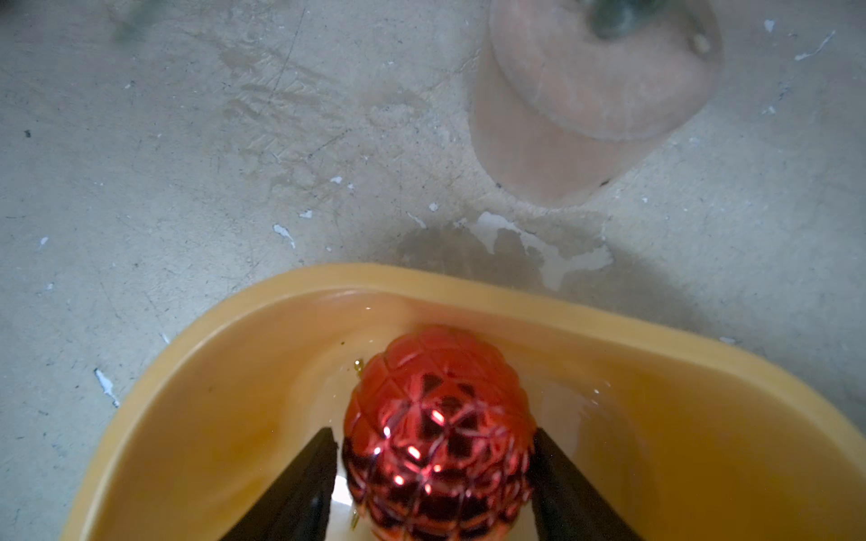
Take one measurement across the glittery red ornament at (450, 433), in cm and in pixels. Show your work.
Actual size ≈ 4.8 cm
Endpoints: (345, 433), (533, 433)
Size in the image = 533 - 345 = 188 px
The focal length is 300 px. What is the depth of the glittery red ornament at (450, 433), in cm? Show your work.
Depth = focal length · actual size / size in the image = 300 · 4.8 / 188 = 7.7 cm
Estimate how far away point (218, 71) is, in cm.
14.9
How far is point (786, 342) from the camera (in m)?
0.128
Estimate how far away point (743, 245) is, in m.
0.136
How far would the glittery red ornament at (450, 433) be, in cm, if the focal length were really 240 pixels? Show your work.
Depth = focal length · actual size / size in the image = 240 · 4.8 / 188 = 6.1 cm
